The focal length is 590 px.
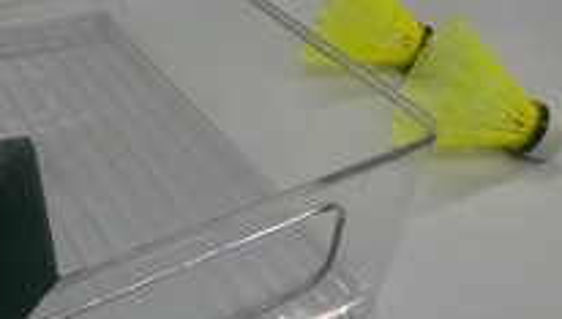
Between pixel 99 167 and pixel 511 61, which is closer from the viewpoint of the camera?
pixel 99 167

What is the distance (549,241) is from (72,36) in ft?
0.88

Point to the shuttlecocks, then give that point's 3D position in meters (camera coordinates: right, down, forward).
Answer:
[476, 96], at (0.089, -0.028, 0.267)

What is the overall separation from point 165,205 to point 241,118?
53 millimetres

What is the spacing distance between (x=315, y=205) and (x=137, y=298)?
0.09 m

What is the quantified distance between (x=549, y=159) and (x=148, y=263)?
0.24 meters

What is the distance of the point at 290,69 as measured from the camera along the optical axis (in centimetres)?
21.3

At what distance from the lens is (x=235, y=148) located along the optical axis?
27.3 cm

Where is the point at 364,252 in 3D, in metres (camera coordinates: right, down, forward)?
(0.024, 0.027, 0.170)

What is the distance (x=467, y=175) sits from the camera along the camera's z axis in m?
0.28

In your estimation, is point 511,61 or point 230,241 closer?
point 230,241

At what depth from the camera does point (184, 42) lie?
0.926ft

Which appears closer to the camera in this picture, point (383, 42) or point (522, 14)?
point (383, 42)

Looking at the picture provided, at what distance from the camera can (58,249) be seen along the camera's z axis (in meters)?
0.21

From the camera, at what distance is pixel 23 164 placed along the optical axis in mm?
81

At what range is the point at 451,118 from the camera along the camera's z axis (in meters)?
0.27

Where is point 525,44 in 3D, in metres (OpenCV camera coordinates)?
(0.169, -0.079, 0.404)

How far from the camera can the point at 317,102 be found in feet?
0.68
